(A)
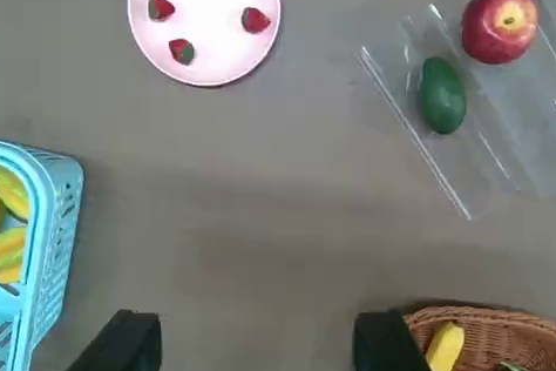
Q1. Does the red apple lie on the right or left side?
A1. Right

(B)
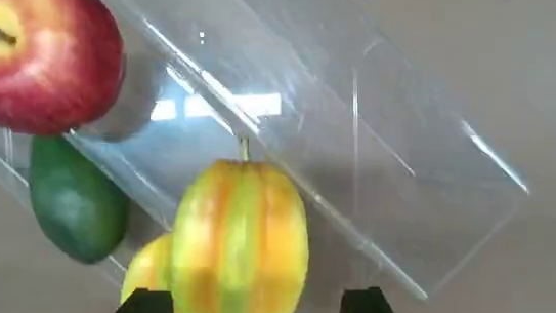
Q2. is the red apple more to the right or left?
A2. Left

